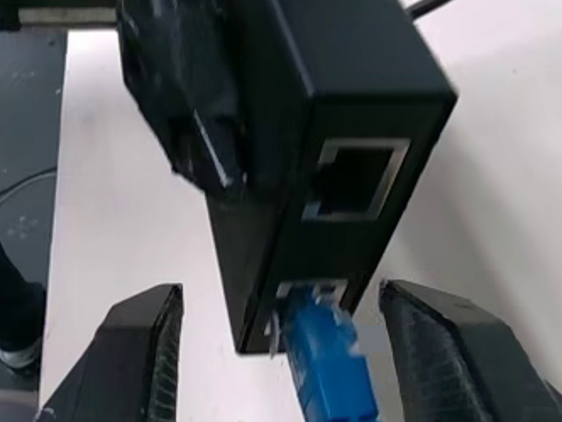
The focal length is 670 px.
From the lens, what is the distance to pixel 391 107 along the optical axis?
89mm

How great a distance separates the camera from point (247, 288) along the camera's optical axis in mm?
114

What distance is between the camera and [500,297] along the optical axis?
208mm

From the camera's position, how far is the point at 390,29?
0.098 m

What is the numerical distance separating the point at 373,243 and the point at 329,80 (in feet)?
0.099

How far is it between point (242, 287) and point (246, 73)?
3.7 centimetres

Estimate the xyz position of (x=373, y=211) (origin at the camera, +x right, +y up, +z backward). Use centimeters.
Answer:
(1.3, 0.0, -10.2)

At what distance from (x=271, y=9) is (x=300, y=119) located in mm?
19

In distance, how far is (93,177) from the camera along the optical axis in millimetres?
295

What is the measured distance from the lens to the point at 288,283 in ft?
0.358

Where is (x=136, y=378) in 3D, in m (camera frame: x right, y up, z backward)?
(-0.015, -0.018, -0.069)

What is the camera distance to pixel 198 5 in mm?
109

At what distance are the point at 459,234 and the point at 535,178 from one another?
0.034 meters

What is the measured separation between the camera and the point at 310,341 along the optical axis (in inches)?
4.25

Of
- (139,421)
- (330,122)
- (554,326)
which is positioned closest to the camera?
(139,421)

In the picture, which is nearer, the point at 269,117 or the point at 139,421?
the point at 139,421

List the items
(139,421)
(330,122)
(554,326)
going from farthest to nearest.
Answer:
(554,326), (330,122), (139,421)

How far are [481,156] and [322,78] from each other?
0.565ft

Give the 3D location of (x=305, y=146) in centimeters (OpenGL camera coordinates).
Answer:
(0.3, 0.8, -9.0)

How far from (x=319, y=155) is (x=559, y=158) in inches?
6.77

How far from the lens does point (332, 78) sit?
87mm

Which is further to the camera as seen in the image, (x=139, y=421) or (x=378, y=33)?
(x=378, y=33)

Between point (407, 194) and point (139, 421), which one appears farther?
point (407, 194)
